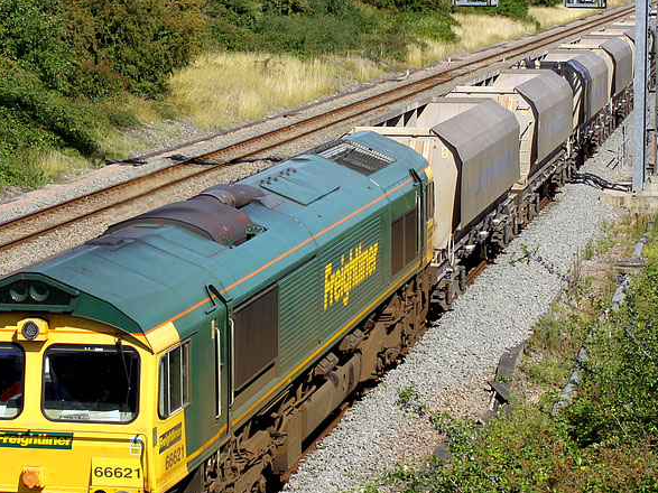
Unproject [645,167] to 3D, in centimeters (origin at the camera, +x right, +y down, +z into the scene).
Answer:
(716, -179, 2991)

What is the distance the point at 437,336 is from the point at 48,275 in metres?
10.7

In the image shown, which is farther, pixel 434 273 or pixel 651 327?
pixel 434 273

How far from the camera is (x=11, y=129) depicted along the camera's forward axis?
32.9 meters

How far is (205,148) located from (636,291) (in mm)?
20309

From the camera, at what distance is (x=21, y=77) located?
112ft

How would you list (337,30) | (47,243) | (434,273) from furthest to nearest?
(337,30)
(47,243)
(434,273)

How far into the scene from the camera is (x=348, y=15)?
60683mm

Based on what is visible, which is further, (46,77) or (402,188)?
(46,77)

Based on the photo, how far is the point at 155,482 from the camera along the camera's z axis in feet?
31.0

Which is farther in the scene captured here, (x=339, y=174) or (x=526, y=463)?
(x=339, y=174)

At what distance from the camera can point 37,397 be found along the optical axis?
9.52 meters

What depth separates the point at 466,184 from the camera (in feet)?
68.1

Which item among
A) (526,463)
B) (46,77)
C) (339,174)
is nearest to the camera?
(526,463)

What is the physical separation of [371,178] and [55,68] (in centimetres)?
2070

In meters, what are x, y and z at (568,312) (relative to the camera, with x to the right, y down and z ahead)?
(3.73, 1.03, 20.38)

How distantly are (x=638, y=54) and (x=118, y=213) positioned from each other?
12.0 m

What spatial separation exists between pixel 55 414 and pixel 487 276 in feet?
48.8

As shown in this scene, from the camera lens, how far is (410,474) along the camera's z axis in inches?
444

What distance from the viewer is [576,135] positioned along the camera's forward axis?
33555mm

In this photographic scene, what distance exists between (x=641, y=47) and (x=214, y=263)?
64.7 feet

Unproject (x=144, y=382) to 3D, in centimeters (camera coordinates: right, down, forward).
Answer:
(-137, 101, 939)

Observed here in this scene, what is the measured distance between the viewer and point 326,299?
46.2 ft
